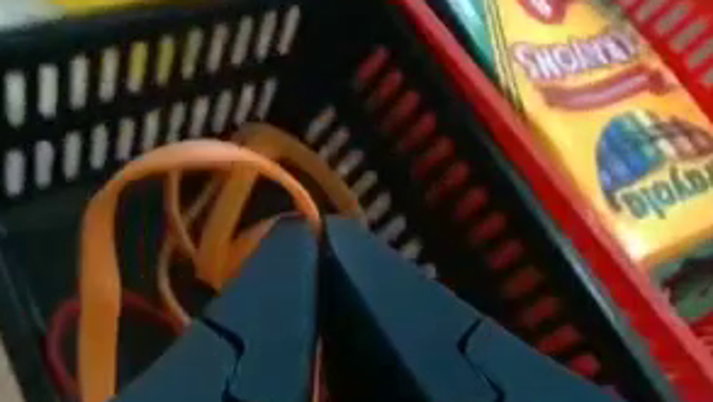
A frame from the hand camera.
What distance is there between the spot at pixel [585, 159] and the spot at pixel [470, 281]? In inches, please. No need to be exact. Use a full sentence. The distance separating the spot at pixel [585, 159] and the spot at pixel [470, 281] is roughly 2in.
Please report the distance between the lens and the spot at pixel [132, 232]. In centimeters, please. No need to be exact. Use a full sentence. The depth of the spot at pixel [132, 232] is 19cm.
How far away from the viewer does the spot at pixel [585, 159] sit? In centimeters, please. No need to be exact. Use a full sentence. Relative to the camera, the spot at pixel [585, 159] sits at a depth of 21cm.
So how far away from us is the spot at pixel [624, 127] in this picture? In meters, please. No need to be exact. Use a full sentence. The depth of the spot at pixel [624, 127] is 0.23m.
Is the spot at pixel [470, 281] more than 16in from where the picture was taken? No.
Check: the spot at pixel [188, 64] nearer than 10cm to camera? No.
